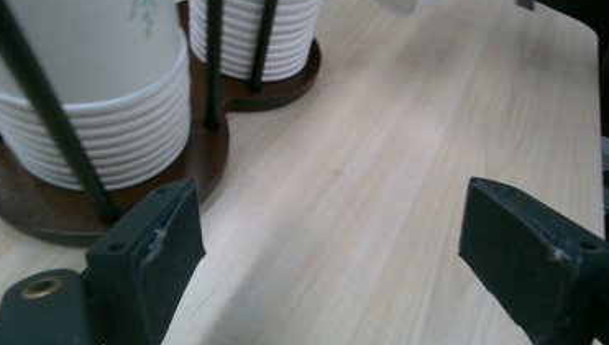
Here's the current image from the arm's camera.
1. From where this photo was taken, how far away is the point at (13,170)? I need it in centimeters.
approximately 14.0 centimeters
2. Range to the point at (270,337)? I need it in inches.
approximately 5.3 inches
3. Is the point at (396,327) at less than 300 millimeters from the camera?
yes
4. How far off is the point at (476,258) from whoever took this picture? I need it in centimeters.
approximately 9.1 centimeters
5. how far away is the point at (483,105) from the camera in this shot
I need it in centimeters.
approximately 26.9 centimeters
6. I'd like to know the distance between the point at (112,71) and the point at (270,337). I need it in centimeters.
approximately 10.8 centimeters
